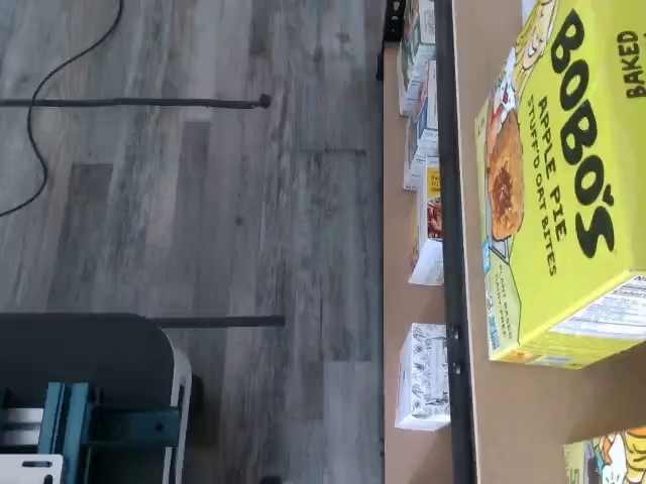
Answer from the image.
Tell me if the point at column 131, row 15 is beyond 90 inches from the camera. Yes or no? no
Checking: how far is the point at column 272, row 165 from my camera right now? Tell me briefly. Depth: 45.5 inches.
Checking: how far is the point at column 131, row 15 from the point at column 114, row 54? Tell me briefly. Estimated: 4.0 inches.
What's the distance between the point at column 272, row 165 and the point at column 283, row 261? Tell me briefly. 7.6 inches
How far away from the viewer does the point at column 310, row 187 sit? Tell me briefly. I'd estimate 44.8 inches.
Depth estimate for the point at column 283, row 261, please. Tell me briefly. Roughly 43.0 inches.
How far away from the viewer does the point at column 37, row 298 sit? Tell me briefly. It's 43.0 inches away.
